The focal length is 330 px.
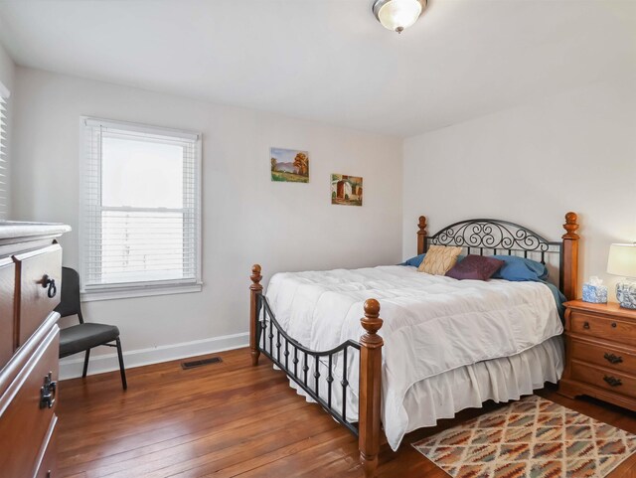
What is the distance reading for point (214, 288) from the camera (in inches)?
131

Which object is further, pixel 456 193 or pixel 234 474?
pixel 456 193

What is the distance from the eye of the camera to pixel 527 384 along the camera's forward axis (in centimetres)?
238

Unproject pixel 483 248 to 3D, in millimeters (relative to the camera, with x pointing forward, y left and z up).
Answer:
(3607, -1791, -108)

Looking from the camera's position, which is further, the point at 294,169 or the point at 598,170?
the point at 294,169

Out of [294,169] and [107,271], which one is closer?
[107,271]

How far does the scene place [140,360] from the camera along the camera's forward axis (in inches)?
117

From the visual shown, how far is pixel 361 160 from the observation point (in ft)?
13.6

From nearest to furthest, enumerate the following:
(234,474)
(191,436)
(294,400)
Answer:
(234,474)
(191,436)
(294,400)

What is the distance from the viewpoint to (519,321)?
2322mm

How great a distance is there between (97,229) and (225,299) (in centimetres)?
128

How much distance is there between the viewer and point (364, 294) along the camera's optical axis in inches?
88.8

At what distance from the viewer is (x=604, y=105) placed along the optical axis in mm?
2701

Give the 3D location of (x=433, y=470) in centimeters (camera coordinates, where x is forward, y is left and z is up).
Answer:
(172, -60, -120)

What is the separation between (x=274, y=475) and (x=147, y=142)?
277 centimetres

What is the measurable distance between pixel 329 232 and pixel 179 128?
191 centimetres

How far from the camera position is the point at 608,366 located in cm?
232

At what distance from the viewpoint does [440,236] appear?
404 cm

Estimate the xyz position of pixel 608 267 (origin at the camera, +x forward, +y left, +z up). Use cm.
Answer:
(244, -213, -21)

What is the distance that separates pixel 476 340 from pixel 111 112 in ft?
10.9

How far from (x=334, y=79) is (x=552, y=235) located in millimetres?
2388

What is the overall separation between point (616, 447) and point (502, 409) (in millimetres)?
581

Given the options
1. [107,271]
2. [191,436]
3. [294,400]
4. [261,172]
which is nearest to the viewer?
[191,436]
